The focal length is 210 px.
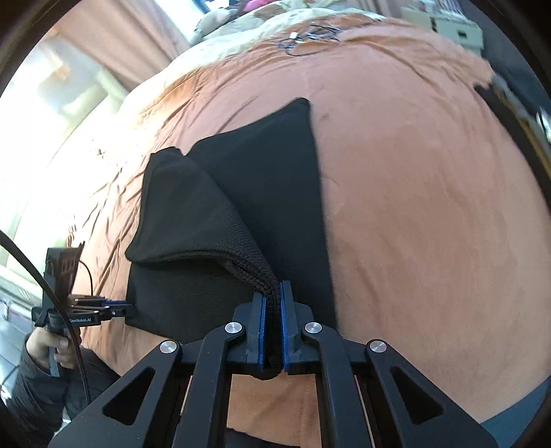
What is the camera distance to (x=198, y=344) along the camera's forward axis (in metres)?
0.074

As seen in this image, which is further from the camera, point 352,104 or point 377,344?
point 352,104

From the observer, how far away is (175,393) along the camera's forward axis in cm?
5.4

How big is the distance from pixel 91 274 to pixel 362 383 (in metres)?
0.684

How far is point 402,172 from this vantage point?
18.0 centimetres

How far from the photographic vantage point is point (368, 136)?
21.8cm

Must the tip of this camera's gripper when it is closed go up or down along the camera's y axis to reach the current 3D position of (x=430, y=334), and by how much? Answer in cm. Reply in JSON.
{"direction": "down", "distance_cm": 3.8}

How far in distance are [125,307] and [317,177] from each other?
30.5 centimetres

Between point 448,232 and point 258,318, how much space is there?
6.63 inches

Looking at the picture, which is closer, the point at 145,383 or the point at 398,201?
the point at 145,383

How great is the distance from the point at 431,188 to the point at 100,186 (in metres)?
1.112

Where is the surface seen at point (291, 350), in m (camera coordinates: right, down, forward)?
(0.008, 0.043, 0.071)

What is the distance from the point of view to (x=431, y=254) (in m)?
0.138

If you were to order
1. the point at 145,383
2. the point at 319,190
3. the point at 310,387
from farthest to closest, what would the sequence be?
the point at 319,190
the point at 310,387
the point at 145,383

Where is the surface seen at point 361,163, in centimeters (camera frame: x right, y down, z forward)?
(9.6, -7.3, 20.6)

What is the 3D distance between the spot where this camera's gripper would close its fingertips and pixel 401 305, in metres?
0.100

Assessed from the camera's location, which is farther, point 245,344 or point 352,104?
point 352,104

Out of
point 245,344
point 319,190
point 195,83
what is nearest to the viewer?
point 245,344

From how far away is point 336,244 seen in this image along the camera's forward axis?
182 mm

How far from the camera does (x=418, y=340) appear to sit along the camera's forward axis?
11.6 centimetres

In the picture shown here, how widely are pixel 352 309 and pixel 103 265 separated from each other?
59.1cm

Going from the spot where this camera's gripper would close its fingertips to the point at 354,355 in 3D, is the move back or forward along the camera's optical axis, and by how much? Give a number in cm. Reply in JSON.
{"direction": "back", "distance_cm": 6.4}

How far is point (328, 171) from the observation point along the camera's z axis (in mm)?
221

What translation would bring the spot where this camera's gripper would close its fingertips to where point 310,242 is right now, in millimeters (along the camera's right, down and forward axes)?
(33, -27, 56)

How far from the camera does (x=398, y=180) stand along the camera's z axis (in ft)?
0.586

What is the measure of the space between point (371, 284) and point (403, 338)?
0.051 meters

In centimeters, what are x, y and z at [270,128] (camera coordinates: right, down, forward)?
(0.1, -14.4, 27.4)
